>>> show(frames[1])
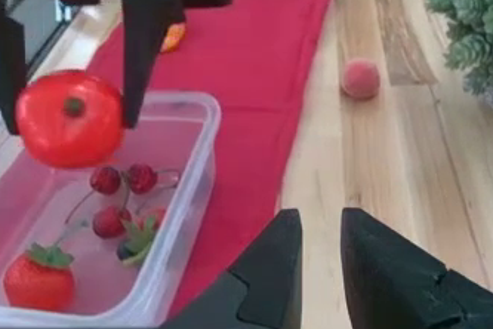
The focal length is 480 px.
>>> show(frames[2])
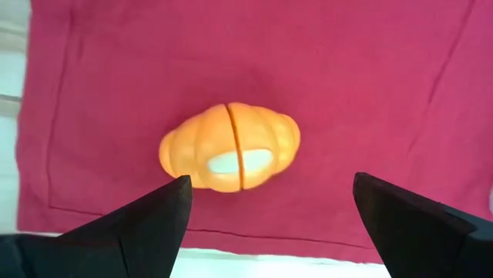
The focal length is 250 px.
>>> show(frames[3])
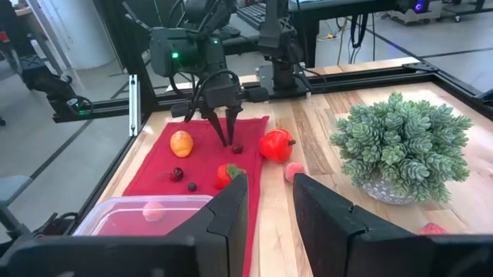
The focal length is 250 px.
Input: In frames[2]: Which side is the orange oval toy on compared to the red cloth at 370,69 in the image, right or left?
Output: Left.
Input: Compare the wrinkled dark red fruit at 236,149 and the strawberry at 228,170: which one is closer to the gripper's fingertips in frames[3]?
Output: The strawberry.
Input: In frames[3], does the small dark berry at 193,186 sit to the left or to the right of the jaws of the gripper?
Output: Left.
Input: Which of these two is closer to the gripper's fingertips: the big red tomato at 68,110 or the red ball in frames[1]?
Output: The big red tomato.
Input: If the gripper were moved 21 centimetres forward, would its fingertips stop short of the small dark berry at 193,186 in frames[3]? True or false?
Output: True.
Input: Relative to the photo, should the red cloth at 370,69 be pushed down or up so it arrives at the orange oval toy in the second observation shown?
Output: Down.
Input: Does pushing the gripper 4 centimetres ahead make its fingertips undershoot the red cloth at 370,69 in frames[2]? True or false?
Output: True.
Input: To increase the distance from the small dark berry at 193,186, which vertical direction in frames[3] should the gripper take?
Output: Up.
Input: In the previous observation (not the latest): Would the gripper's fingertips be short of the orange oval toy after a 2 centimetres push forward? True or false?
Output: False.
